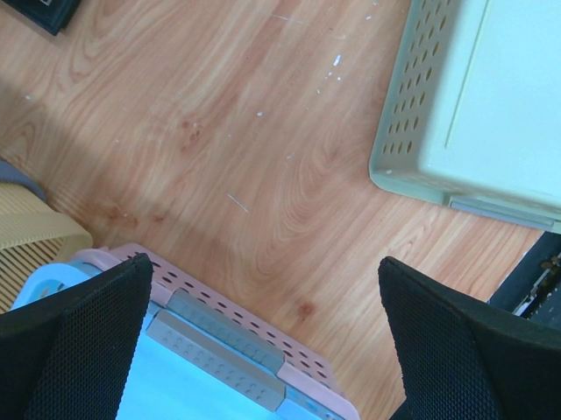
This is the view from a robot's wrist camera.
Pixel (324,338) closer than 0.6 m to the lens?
yes
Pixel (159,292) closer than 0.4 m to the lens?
yes
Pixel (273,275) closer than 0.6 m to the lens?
yes
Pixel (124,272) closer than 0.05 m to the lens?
no
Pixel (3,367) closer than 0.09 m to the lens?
yes
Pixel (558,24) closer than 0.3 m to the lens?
yes
